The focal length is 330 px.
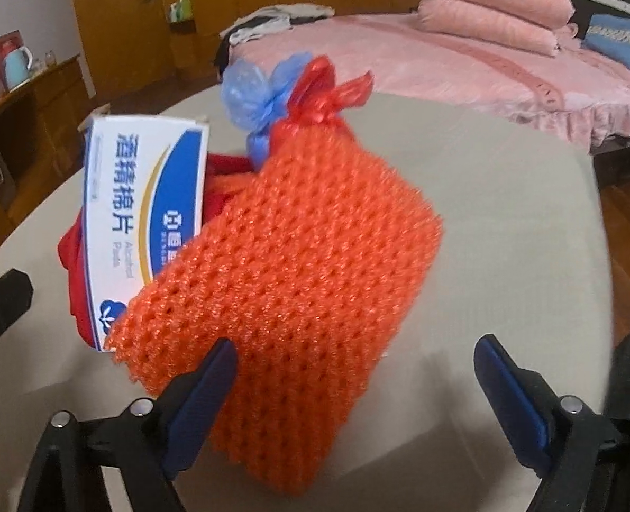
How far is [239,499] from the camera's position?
4.15 inches

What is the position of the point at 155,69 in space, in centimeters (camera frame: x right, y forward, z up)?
(-177.8, 276.5, 195.9)

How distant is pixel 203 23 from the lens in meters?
2.251

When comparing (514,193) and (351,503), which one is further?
(514,193)

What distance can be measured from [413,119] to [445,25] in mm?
1072

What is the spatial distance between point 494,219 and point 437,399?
0.138m

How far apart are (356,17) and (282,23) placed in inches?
20.49

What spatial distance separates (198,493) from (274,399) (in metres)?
0.063

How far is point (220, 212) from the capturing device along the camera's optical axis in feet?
0.471

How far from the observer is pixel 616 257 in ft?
2.380

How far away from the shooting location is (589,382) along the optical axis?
0.368ft

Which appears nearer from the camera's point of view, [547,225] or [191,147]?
[191,147]

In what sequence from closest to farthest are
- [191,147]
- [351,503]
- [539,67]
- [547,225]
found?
[351,503] < [191,147] < [547,225] < [539,67]

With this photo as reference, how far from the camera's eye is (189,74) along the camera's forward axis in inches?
105.74

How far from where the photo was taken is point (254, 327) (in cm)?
11.8

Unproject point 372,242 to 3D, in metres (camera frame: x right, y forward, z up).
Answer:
(0.024, 0.137, 0.006)

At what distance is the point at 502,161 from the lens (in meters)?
0.253
